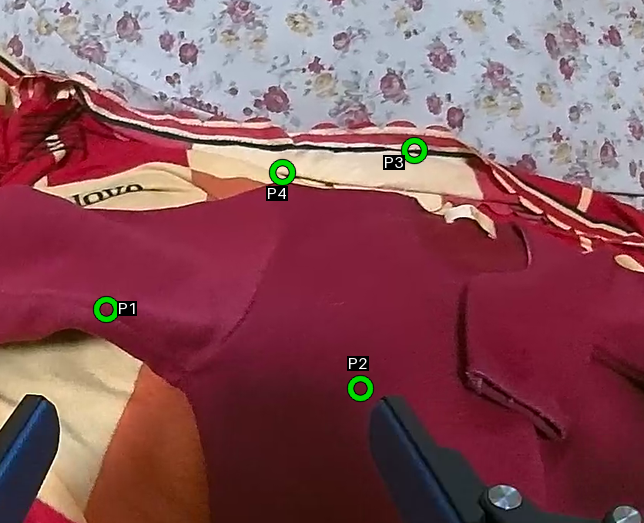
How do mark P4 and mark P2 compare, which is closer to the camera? Mark P2.
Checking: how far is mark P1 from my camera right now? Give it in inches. 7.6 inches.
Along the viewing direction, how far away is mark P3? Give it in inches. 17.3 inches.
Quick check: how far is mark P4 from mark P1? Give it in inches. 9.6 inches.
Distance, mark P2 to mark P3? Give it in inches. 11.2 inches.
